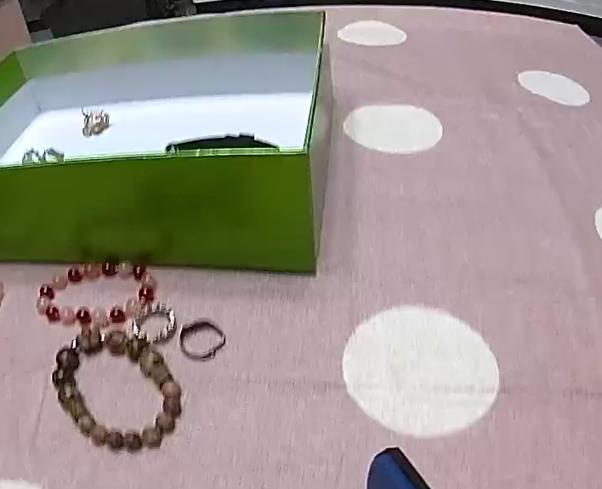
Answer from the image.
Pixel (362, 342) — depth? 23.8 cm.
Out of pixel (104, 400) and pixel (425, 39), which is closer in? Pixel (104, 400).
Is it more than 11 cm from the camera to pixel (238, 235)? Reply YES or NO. YES.
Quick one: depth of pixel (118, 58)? 40.2 cm.
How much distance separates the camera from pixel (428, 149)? 35.2 cm.
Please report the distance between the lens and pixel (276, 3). 180.7 cm.
